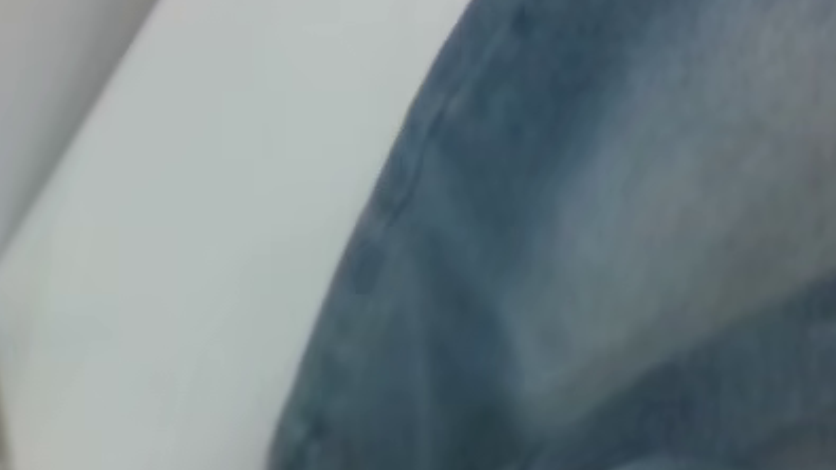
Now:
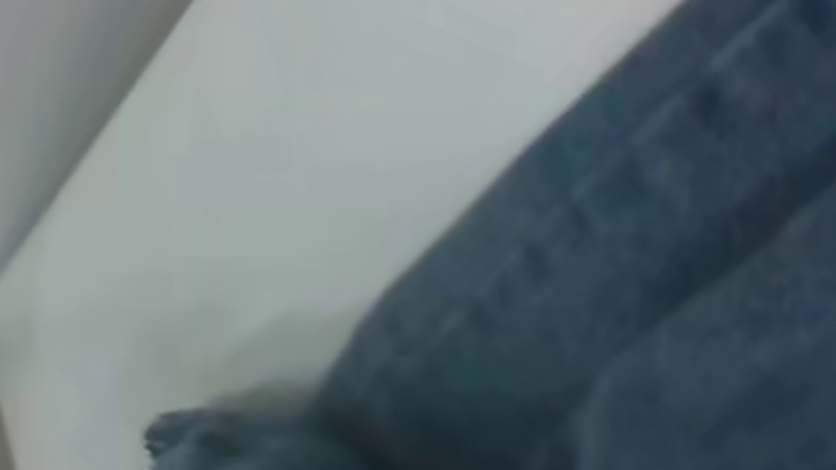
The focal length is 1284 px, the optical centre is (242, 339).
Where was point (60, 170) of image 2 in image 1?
[81, 111]
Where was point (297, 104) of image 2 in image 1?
out of view
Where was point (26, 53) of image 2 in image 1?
out of view
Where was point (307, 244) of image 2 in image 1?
[318, 55]
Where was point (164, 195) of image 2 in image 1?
[186, 78]
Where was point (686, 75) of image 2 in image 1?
out of view
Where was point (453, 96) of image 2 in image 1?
out of view
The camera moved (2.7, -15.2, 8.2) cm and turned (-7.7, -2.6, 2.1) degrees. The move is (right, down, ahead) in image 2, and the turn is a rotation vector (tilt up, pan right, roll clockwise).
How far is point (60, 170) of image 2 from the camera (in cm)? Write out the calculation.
Match in image 1: (81, 111)
Lens distortion: small
Without the rotation = (81, 111) rotated by (7.7, 2.6, -2.1) degrees = (124, -66)
Shift in y = -66 - 170 = -236 px
Pixels from centre = -66 - 339 = -405 px
Depth = (focal length * move down - pixels from centre * move ahead) / shift = (1284 * (-15.2) - (-405) * 8.2) / (-236) = (-19516.8 - (-3321)) / (-236) = -16195.8 / (-236) = 68.6 cm
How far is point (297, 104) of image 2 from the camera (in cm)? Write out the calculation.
Match in image 1: out of view, so can't triangulate
Depth ≈ 39.6 cm
